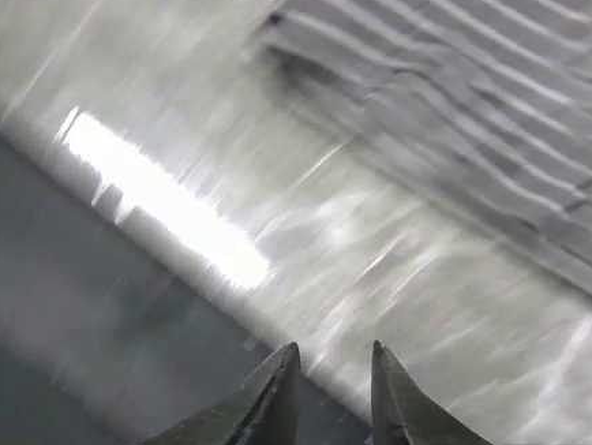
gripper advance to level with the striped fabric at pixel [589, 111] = 0.102 m
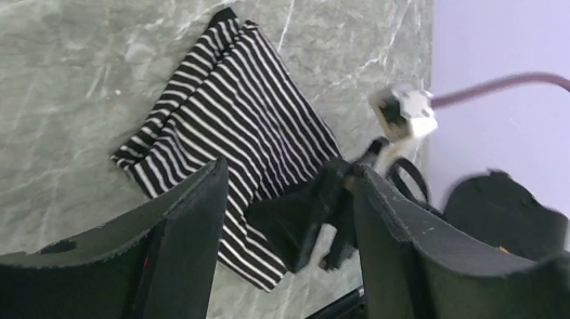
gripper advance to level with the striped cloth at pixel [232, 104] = 0.165 m
